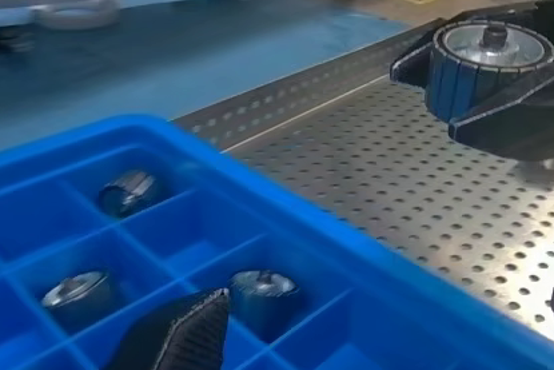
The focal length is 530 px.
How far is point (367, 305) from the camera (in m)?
0.232
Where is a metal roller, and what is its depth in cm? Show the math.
Pixel: (477, 58)
Endpoints: (428, 85), (522, 28)
Size in pixels = √((522 - 428)² + (85 - 28)²) = 110 px
Physical size ≈ 3.5 cm
Depth = focal length · physical size / size in pixels = 530 · 3.5 / 110 = 16.9 cm
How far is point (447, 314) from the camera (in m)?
0.206
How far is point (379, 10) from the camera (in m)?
0.715
